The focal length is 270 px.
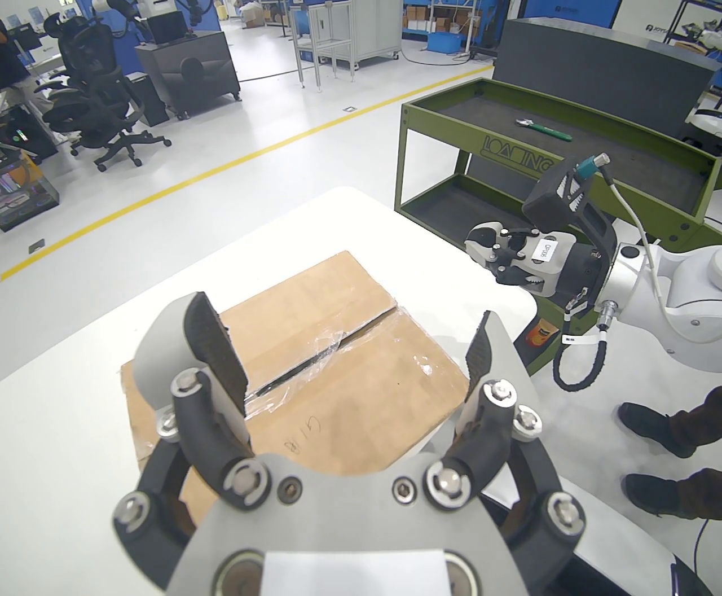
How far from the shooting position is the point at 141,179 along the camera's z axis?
6.961ft

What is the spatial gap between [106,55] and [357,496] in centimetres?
329.4

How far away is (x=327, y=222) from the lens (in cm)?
68.0

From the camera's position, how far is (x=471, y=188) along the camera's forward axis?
1.035 metres

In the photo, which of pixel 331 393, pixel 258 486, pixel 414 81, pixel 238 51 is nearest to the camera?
pixel 258 486

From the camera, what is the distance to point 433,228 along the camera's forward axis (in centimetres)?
92.8

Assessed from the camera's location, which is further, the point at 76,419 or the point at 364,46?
the point at 364,46

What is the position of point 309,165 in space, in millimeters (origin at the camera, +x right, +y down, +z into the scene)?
(-331, -1067, 2111)

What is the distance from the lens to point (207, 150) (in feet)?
7.746

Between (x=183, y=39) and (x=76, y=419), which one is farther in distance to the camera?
(x=183, y=39)

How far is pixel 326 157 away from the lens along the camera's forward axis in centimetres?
217.0

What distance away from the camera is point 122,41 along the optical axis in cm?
260.7

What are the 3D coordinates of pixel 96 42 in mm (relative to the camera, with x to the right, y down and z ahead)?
(-1984, -2004, 1799)

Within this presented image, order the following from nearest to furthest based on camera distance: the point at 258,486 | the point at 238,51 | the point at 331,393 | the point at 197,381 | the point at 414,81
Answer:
the point at 258,486
the point at 197,381
the point at 331,393
the point at 414,81
the point at 238,51

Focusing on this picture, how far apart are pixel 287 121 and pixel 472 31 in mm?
3520

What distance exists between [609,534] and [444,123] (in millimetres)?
961

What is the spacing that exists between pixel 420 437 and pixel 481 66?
496.9 cm

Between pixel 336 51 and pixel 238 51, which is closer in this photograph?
pixel 336 51

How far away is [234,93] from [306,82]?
92.9 cm

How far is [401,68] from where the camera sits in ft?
11.655

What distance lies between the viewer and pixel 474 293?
20.85 inches

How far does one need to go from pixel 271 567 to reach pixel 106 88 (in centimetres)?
332.1

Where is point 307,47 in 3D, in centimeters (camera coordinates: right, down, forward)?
(-51.3, -297.7, 300.7)
